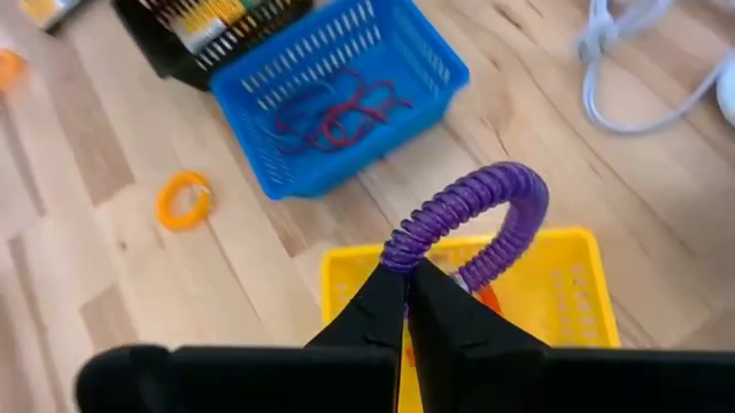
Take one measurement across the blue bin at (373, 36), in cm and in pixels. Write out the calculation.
Real size ≈ 15.2 cm
Opposite edges: (243, 150), (435, 29)
Size in the image = √((435 − 243)² + (150 − 29)²) = 227 px
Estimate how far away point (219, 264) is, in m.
0.30
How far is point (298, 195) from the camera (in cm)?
25.5
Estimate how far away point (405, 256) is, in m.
0.10
